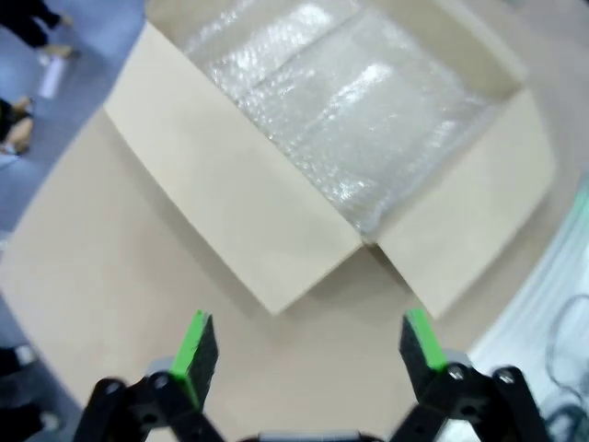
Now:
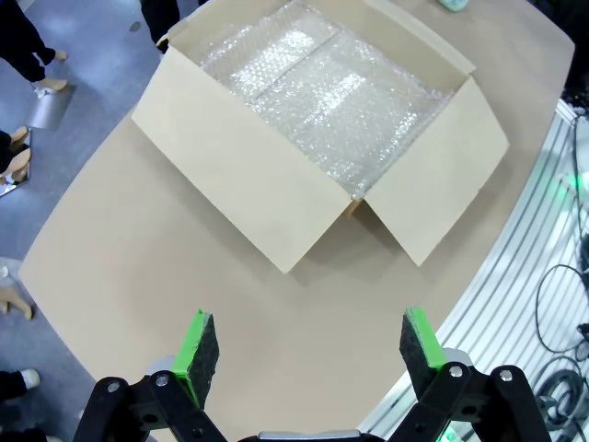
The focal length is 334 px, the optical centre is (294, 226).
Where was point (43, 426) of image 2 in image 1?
[39, 402]
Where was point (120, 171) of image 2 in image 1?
[94, 170]
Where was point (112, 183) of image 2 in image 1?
[85, 184]
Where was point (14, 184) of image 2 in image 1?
[15, 155]
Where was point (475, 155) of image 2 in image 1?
[519, 186]
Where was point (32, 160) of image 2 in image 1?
[34, 130]
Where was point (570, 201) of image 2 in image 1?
out of view
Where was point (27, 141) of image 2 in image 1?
[29, 110]
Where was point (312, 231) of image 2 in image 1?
[308, 275]
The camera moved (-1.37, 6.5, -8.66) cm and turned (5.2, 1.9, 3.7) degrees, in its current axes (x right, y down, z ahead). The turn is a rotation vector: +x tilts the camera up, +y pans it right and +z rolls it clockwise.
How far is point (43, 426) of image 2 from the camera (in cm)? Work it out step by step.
Match in image 1: (39, 402)
Lens distortion: too large to triangulate
Depth by eye ≈ 122.0 cm
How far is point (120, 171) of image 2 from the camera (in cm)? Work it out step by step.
Match in image 1: (94, 170)
Lens distortion: too large to triangulate
Depth by eye ≈ 48.5 cm
